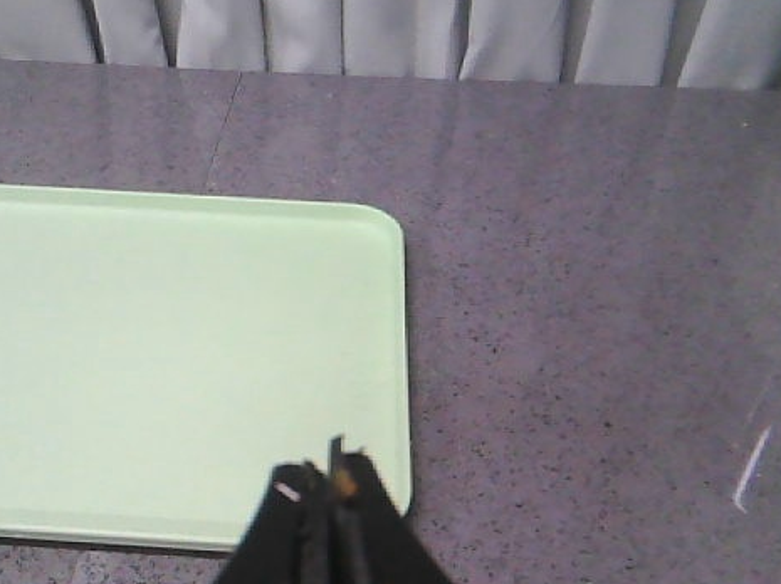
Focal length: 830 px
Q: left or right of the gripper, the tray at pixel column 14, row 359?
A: Measured against the claw, the tray at pixel column 14, row 359 lies left.
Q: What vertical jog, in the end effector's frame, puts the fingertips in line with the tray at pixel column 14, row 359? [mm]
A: The up/down offset of the tray at pixel column 14, row 359 from the tool axis, in the gripper frame, is 110 mm down.
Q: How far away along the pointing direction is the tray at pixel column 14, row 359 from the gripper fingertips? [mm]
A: The forward distance from the fingertips along the gripper's pointing direction to the tray at pixel column 14, row 359 is 292 mm.
